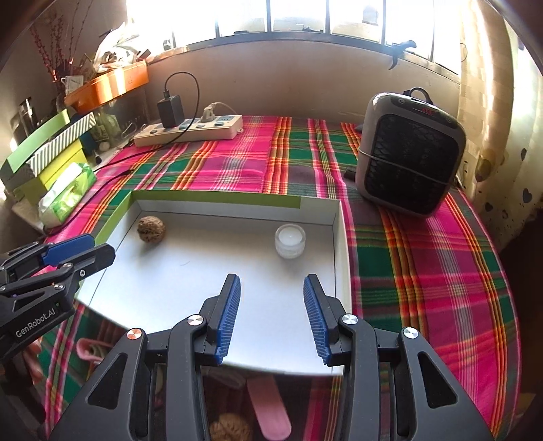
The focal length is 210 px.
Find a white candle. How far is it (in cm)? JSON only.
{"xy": [290, 241], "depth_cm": 17.6}
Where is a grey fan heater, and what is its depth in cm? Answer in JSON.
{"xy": [409, 154], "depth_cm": 16.5}
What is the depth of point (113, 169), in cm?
33.2
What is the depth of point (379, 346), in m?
0.064
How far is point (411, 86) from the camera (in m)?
0.338
